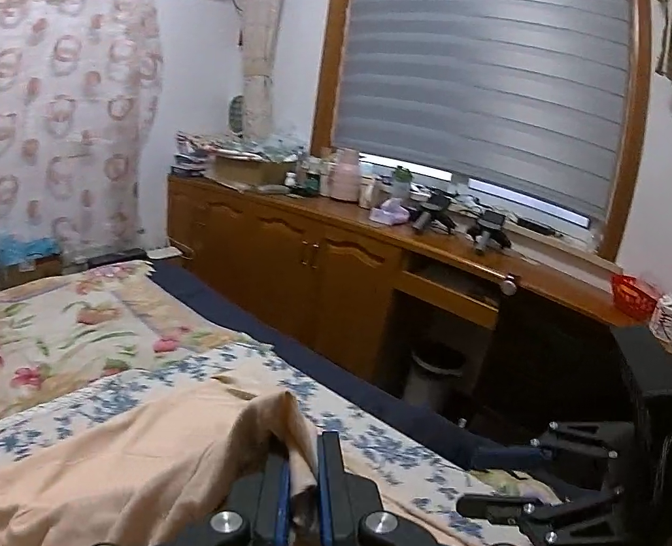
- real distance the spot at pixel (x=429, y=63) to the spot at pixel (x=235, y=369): 1.7 meters.
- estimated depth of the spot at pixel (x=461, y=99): 1.6 meters.
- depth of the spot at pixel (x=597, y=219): 1.4 meters.
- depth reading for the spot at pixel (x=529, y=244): 1.5 meters.
